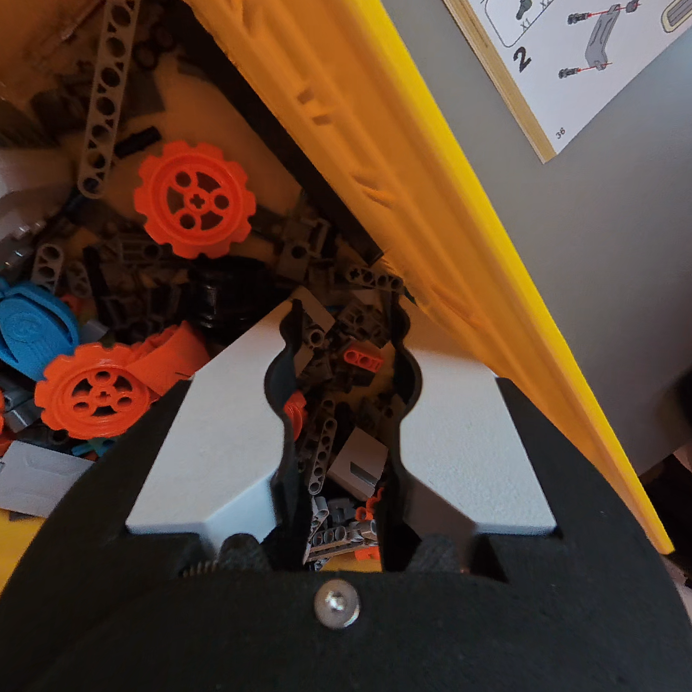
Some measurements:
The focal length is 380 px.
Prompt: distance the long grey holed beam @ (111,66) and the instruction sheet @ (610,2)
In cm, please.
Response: about 17.9 centimeters

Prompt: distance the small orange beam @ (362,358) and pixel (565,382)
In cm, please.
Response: about 10.9 centimeters

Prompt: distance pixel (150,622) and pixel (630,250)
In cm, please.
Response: about 25.0 centimeters

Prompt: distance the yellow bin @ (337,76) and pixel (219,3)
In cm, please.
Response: about 4.5 centimeters

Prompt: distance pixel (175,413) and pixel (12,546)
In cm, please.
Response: about 13.6 centimeters

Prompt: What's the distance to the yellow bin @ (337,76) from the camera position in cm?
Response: about 6.9 centimeters

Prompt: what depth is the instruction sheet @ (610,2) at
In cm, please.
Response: about 14.1 centimeters

